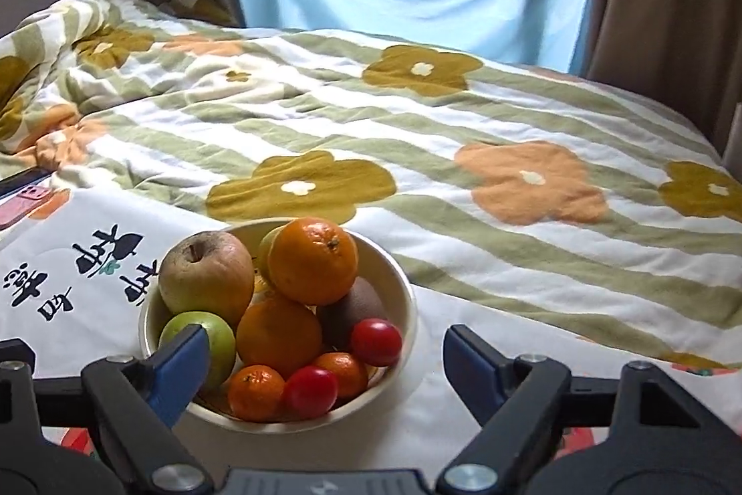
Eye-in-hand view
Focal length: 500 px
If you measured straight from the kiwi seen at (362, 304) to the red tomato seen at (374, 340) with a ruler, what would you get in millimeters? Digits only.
39
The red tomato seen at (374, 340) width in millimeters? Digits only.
34
